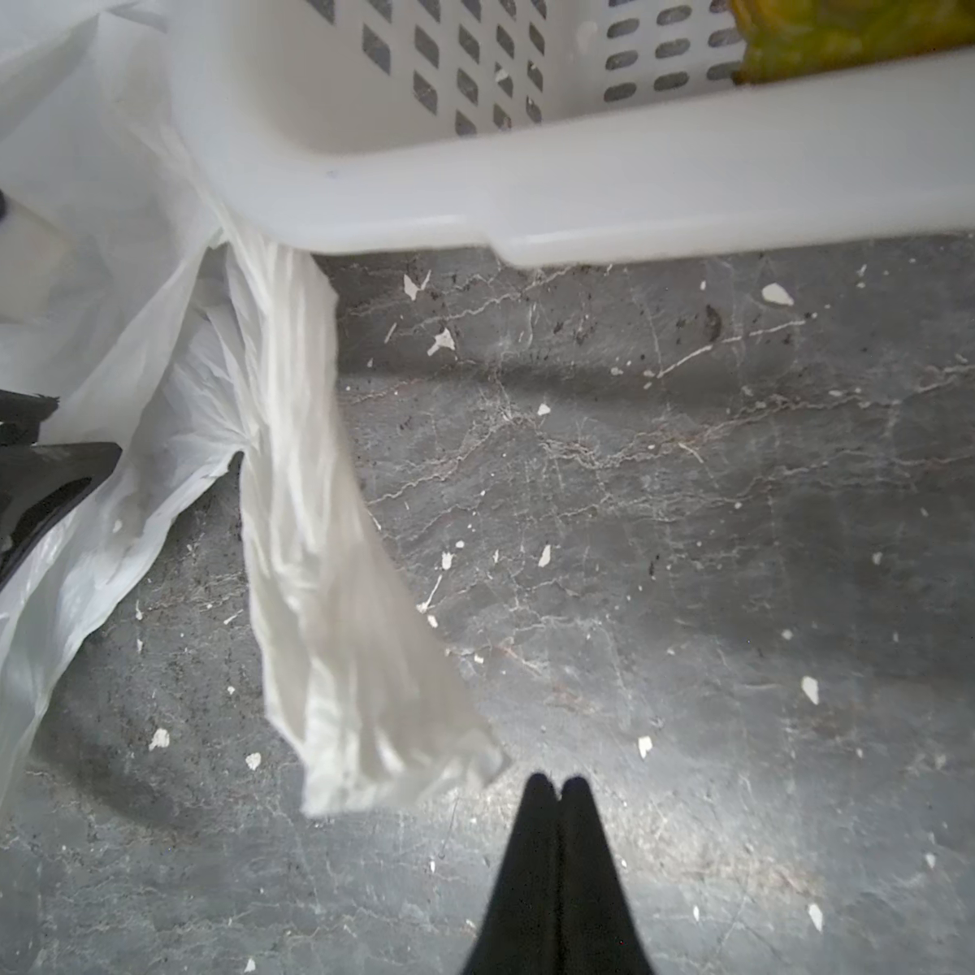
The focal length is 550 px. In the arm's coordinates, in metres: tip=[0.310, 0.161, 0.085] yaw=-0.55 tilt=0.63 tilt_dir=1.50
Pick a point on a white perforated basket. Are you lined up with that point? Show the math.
White perforated basket: pixel (614, 157)
Spot straight below the gripper: (650, 690)
Gap right in the image ≈ 0.016 m, ignoring height (the point only appears left of the landing spot because of the viewpoint)
Gap up in the image ≈ 0.087 m
Image right, in the arm's axes = (cos(yaw), sin(yaw)) = (cos(-0.55), sin(-0.55)) = (0.853, -0.523)
Image up, in the arm's axes = (-sin(yaw), cos(yaw)) = (0.523, 0.853)
Move = gap right × image right + gap up × image up = 0.016 × (0.853, -0.523) + 0.087 × (0.523, 0.853) = (0.059, 0.066) m
Goal = tip + move = (0.310, 0.161) + (0.059, 0.066) = (0.369, 0.227) m
Length of the move = √(0.059² + 0.066²) = 0.089 m
Lined up (within 0.02 m)? 0.089 ≥ 0.02, so no
